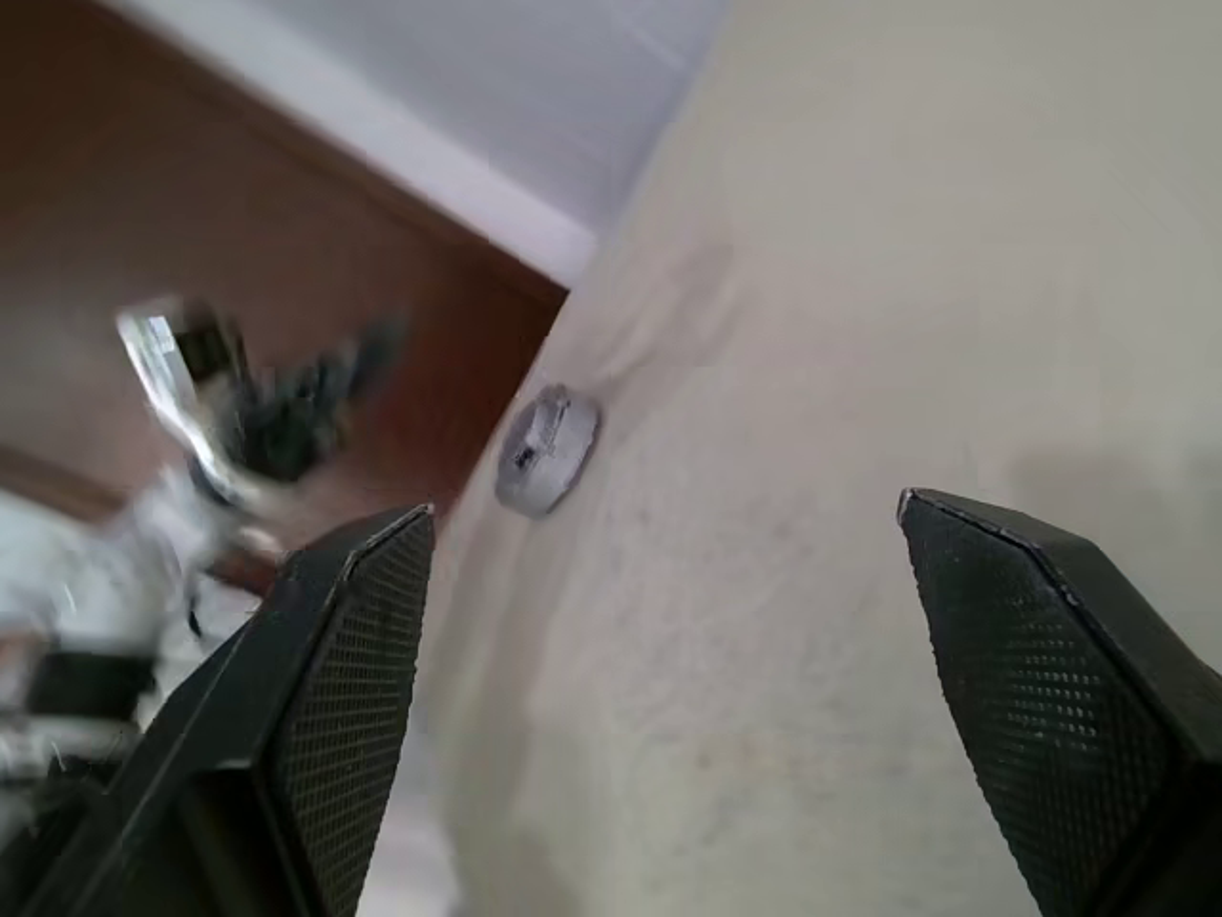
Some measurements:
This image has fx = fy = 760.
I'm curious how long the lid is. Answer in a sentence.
I'd guess 3.7 inches.
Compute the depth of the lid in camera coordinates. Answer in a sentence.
I'd say 20.1 inches.
